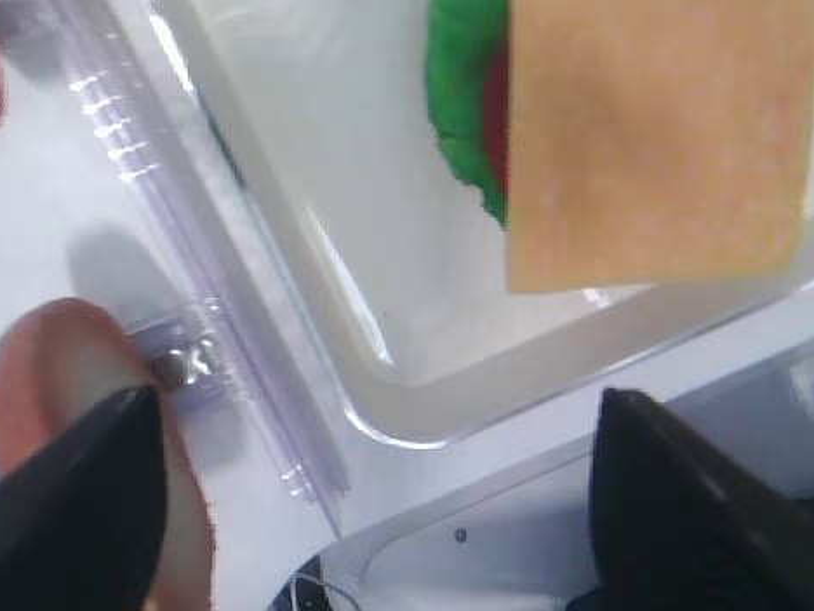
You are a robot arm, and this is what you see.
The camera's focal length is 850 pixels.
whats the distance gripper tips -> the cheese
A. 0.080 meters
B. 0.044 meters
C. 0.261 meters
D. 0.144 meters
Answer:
D
